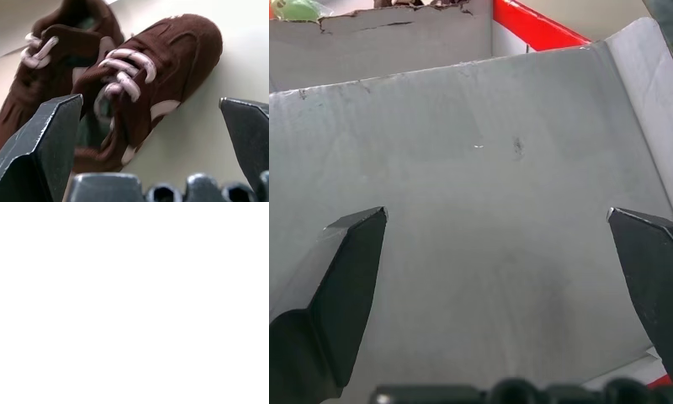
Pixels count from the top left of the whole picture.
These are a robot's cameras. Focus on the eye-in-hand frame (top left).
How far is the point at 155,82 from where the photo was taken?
14.9 centimetres

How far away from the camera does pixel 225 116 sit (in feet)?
0.34

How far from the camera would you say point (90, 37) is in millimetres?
185

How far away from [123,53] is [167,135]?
78mm

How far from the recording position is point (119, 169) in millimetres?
163

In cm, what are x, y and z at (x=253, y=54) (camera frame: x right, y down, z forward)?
(10.1, -3.9, 19.2)

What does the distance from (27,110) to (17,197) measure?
135 millimetres

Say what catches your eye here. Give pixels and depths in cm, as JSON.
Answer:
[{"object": "shoes", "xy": [143, 78], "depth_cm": 14.0}]

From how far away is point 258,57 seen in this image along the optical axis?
18.9 centimetres

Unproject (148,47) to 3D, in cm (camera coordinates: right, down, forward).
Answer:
(0.9, -3.6, 15.3)

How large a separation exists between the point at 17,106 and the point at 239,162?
0.558 ft

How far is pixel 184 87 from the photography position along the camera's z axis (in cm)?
17.5

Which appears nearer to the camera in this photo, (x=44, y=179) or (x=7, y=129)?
(x=44, y=179)

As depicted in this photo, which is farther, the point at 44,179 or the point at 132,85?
the point at 132,85

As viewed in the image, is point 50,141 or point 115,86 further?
point 115,86

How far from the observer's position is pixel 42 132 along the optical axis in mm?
65

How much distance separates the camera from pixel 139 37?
159mm

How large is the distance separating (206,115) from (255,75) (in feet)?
0.17
